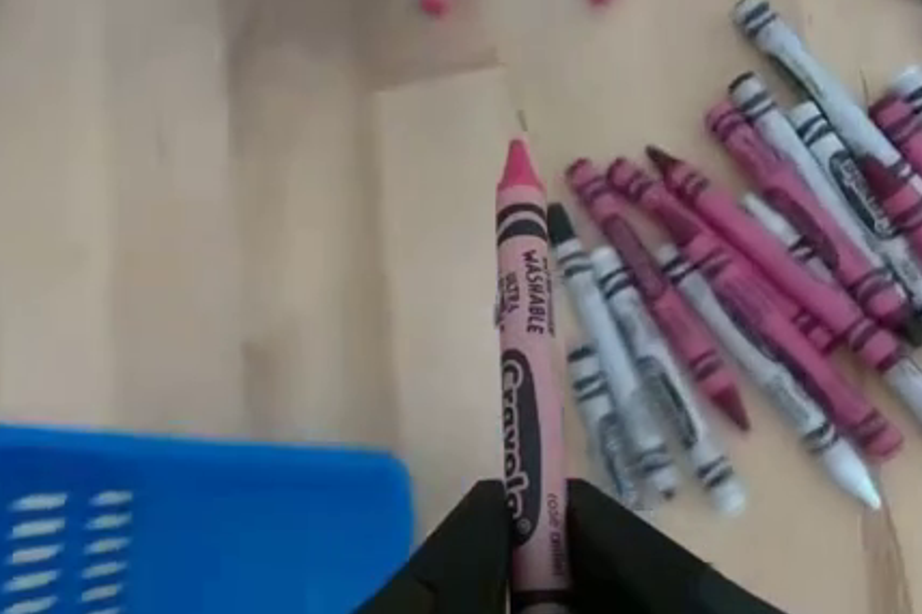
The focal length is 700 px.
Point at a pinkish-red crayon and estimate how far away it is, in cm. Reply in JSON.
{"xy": [690, 339], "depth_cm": 19.6}
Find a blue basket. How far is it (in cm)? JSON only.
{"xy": [149, 543], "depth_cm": 21.8}
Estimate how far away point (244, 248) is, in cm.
22.9
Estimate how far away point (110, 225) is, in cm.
23.8
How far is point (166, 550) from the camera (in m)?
0.218
